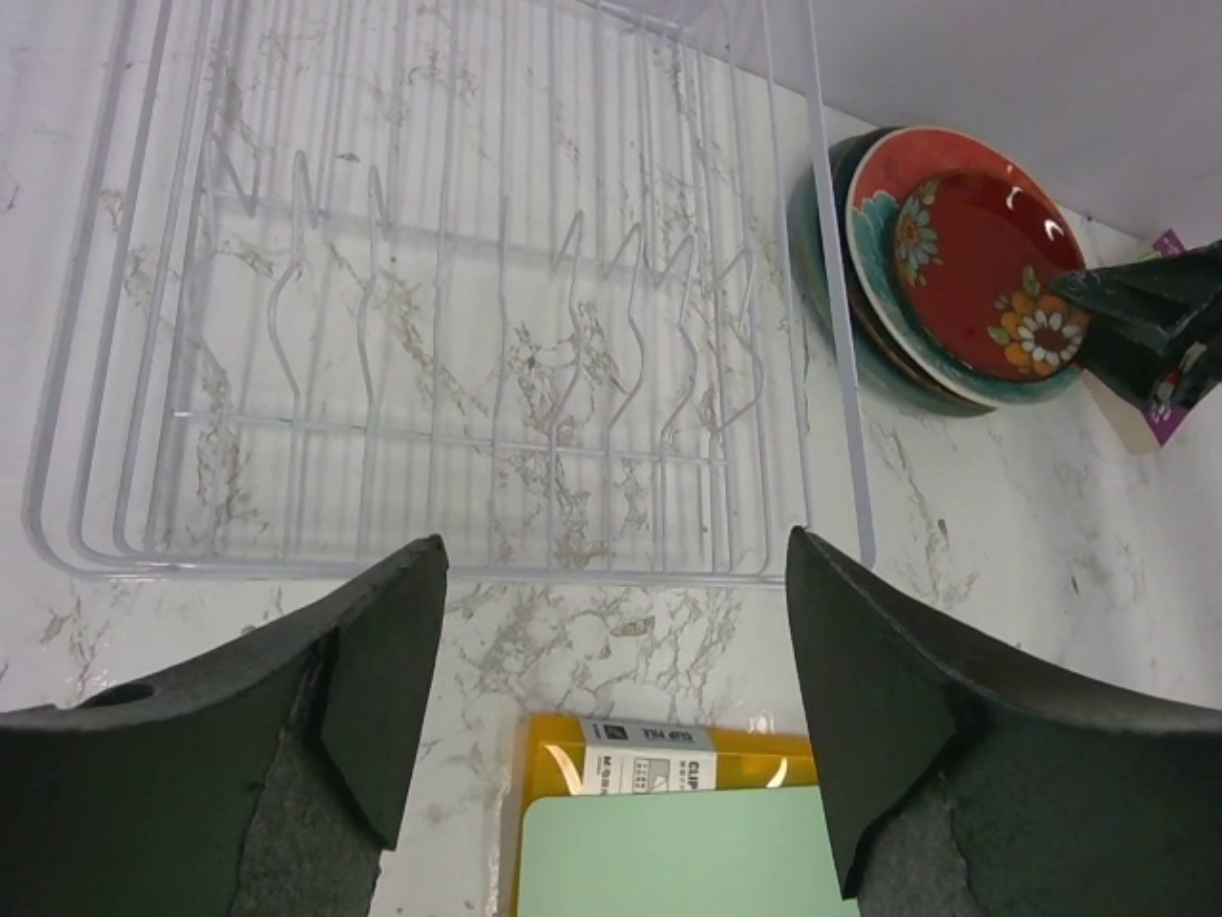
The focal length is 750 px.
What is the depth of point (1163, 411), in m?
0.60
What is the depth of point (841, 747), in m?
0.11
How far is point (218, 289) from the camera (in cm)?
35.5
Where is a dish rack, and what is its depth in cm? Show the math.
Pixel: (426, 266)
Endpoints: (65, 292), (793, 292)
Apparent size = 793 - 65 = 728 px
Real size ≈ 39.7 cm
Distance = focal length * real size / apparent size = 750 * 39.7 / 728 = 40.9 cm
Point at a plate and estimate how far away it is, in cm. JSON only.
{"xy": [982, 247], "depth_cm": 53.0}
